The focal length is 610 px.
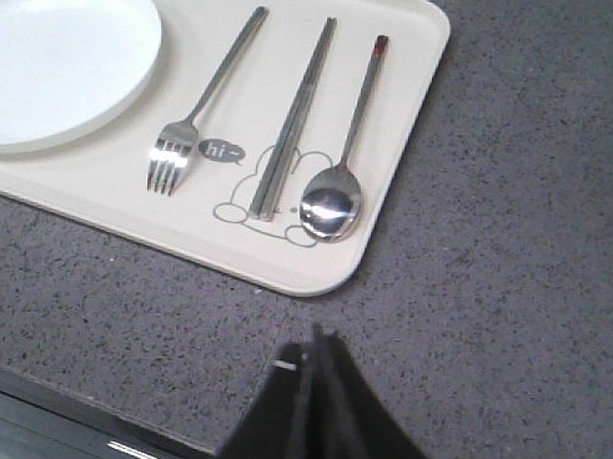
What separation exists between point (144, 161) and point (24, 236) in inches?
3.33

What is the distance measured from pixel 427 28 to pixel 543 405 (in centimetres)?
28.5

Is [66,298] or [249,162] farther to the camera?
[249,162]

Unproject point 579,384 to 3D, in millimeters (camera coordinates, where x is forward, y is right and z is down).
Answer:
(316, 139, 79)

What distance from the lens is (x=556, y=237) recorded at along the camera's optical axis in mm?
363

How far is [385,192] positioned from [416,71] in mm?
118

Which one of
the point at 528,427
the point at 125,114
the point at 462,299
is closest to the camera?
the point at 528,427

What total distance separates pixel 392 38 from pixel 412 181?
133 mm

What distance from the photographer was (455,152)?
400 millimetres

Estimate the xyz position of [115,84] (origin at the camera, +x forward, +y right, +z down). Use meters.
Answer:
(0.430, -0.134, -0.102)

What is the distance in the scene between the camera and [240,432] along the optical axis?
82mm

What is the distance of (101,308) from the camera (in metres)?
0.34

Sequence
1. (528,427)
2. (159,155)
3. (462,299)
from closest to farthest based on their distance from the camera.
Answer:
(528,427) < (462,299) < (159,155)

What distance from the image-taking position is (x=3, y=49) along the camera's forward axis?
45.1cm

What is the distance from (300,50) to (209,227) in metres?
0.17

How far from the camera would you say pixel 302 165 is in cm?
39.5

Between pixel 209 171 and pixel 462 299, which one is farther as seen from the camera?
pixel 209 171

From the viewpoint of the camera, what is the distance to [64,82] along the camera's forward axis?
1.418 ft

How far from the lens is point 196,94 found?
0.43 metres

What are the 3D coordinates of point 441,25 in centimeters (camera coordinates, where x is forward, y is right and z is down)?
(45.4, 9.9, -15.1)

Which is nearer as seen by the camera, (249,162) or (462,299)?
(462,299)

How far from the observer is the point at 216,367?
32.3 cm

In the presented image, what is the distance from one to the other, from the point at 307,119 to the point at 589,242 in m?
0.19
